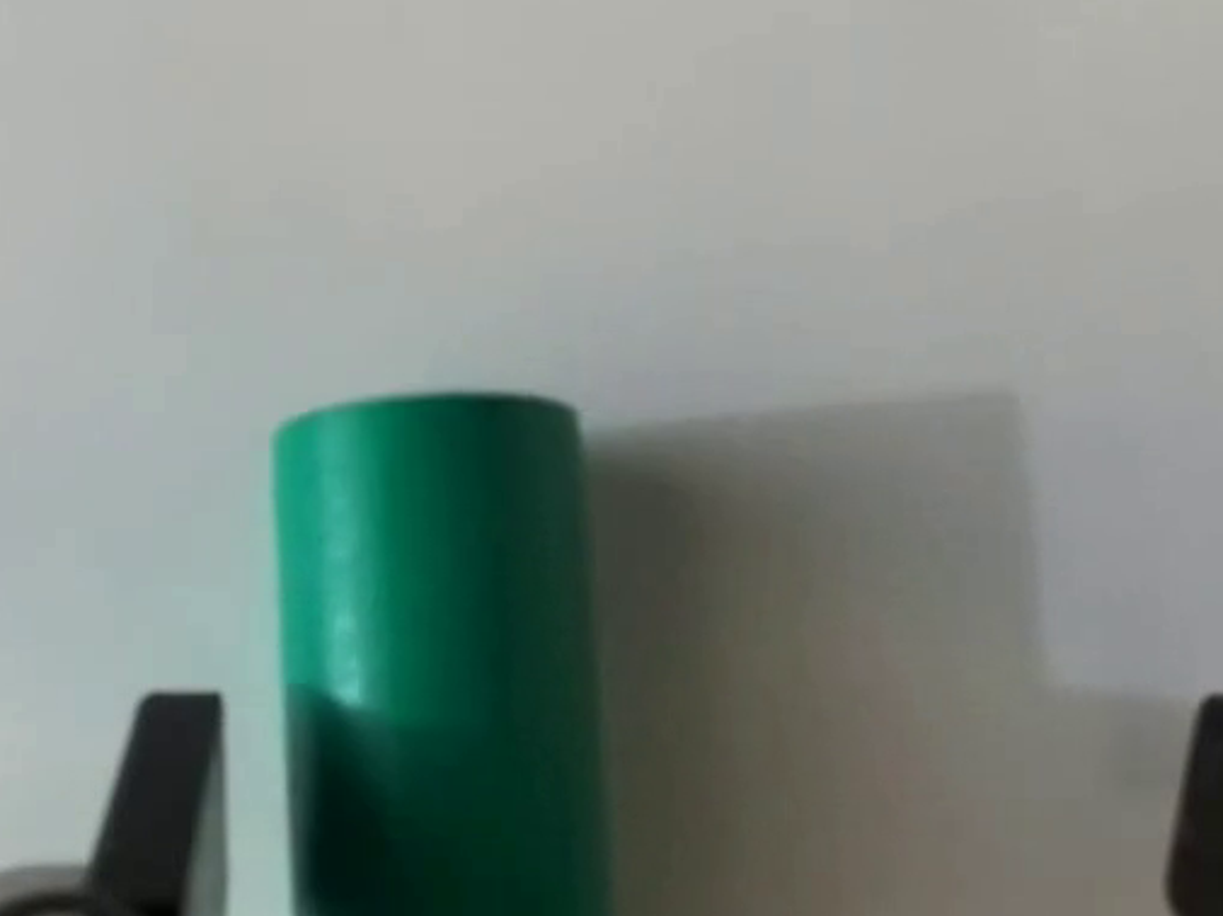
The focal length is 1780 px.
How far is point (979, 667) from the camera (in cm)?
17.6
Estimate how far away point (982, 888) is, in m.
0.174
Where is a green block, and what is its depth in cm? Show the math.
Location: (429, 657)
Opposite edges: (288, 753), (605, 739)
Apparent size = sqrt((605 - 288)^2 + (753 - 739)^2) = 317 px
Actual size: about 2.8 cm
Depth = focal length * actual size / apparent size = 1780 * 2.8 / 317 = 15.7 cm
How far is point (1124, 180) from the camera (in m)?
0.179
